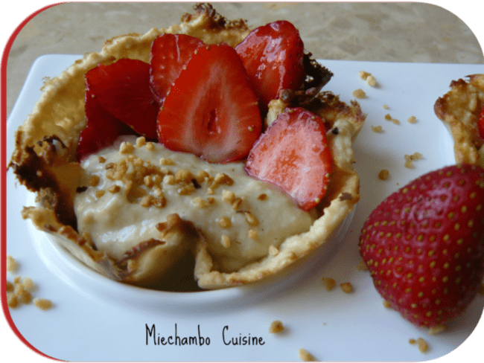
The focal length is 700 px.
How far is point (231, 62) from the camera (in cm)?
20.1
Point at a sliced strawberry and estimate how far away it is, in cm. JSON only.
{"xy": [211, 108], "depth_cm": 20.1}
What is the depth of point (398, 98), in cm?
23.1
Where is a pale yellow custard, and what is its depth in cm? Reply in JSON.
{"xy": [188, 194], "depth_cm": 18.6}
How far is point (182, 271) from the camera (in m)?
0.19
